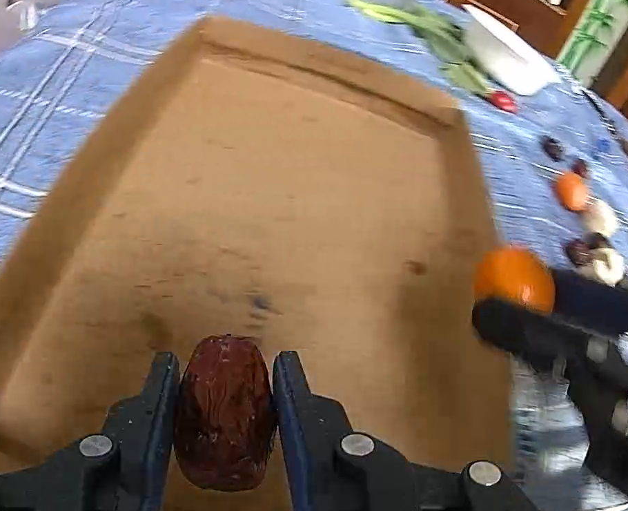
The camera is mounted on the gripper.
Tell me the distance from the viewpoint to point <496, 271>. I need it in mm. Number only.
141
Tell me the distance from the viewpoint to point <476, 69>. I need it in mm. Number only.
453
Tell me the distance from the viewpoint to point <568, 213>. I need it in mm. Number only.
343
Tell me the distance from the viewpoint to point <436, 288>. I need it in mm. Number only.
229
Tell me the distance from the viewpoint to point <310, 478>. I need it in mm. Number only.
74
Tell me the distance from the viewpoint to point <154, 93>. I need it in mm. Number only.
219
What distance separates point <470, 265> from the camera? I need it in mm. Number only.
230
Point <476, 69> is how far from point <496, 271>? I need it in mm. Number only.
409
